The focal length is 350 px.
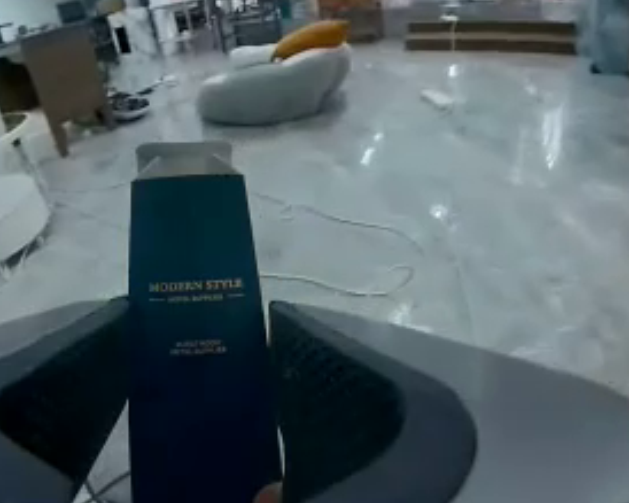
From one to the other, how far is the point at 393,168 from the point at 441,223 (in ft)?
1.118

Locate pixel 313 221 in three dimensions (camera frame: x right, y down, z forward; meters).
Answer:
(-0.002, -0.090, 1.096)

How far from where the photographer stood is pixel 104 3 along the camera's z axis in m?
3.670

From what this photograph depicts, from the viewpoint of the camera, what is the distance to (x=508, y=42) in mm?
2427

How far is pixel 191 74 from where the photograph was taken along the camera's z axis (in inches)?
109.76

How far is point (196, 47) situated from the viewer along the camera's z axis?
12.669 ft

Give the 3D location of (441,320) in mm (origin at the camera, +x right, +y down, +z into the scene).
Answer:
(280, 156, 817)

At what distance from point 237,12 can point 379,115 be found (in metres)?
3.179

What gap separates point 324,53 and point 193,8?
3.521 metres

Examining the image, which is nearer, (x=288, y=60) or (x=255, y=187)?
(x=255, y=187)

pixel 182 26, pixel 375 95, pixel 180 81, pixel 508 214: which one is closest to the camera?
pixel 508 214

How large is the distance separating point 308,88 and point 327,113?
24.0 centimetres

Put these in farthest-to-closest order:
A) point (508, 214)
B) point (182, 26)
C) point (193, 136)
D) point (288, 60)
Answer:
point (182, 26)
point (193, 136)
point (288, 60)
point (508, 214)

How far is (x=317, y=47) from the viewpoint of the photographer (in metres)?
1.438

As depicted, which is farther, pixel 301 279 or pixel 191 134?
pixel 191 134

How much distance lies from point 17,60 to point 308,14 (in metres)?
3.259

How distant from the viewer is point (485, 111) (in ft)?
5.364

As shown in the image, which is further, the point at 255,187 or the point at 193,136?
the point at 193,136

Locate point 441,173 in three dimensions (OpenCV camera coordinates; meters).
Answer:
(0.461, -0.256, 1.255)

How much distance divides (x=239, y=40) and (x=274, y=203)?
353.2cm

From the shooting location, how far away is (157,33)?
3728 millimetres

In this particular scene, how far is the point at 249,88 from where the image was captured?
1.467 meters

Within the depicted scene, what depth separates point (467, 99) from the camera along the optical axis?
1.754 metres
